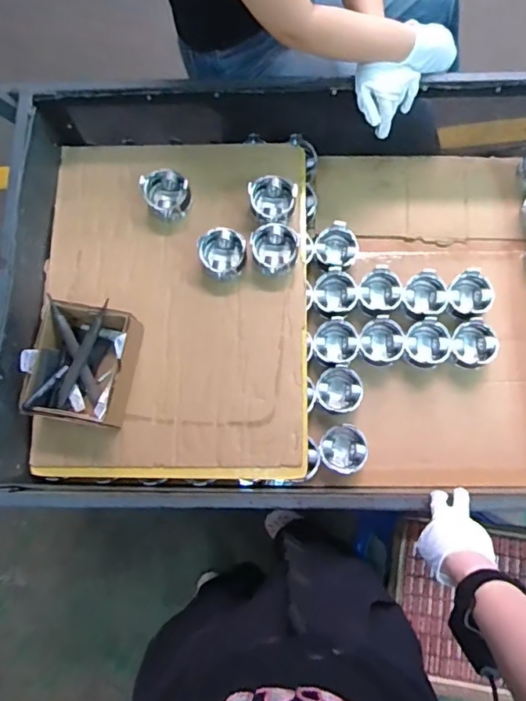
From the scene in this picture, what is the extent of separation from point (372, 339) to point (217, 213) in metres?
0.390

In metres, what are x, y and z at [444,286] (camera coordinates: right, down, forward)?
(0.359, -0.126, 1.020)

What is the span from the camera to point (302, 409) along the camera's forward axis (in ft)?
3.060

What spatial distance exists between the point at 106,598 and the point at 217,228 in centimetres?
108.6

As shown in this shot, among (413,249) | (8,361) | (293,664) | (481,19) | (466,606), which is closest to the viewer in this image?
(293,664)

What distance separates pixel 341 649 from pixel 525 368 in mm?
781

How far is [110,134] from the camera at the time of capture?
3.542 ft

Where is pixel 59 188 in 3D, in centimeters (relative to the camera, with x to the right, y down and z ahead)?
(-41.3, -32.8, 104.6)

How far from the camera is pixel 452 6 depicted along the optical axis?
1.163m

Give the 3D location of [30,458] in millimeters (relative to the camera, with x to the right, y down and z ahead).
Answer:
(-420, 196, 935)

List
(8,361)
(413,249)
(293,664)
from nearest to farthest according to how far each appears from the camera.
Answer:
(293,664) < (8,361) < (413,249)

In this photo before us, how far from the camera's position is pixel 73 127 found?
1.044m

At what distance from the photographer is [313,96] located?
1081 mm

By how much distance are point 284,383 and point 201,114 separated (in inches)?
23.67

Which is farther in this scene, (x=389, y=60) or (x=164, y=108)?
(x=164, y=108)

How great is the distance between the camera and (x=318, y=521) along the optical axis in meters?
1.317

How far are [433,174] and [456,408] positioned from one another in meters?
0.514

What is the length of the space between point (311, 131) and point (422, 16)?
14.05 inches

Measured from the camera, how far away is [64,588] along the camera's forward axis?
141.2 cm

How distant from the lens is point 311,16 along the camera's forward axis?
2.682 ft

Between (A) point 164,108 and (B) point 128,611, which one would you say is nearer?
(A) point 164,108

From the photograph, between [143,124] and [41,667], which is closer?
[143,124]

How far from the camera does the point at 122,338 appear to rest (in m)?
0.858
